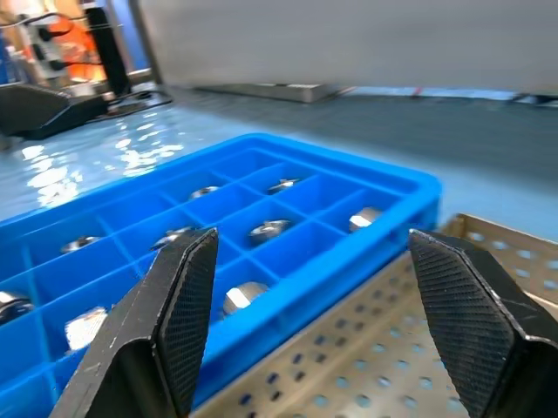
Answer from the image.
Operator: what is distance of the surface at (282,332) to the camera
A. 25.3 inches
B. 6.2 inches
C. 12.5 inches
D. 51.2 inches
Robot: B. 6.2 inches
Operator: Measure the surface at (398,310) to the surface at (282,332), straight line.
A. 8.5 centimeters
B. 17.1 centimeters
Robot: A. 8.5 centimeters
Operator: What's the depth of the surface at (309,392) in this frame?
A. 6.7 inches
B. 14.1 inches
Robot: A. 6.7 inches
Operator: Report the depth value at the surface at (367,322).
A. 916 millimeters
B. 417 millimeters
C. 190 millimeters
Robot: C. 190 millimeters
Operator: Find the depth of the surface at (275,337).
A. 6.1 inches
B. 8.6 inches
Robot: A. 6.1 inches
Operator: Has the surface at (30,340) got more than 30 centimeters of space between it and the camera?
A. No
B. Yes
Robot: A. No
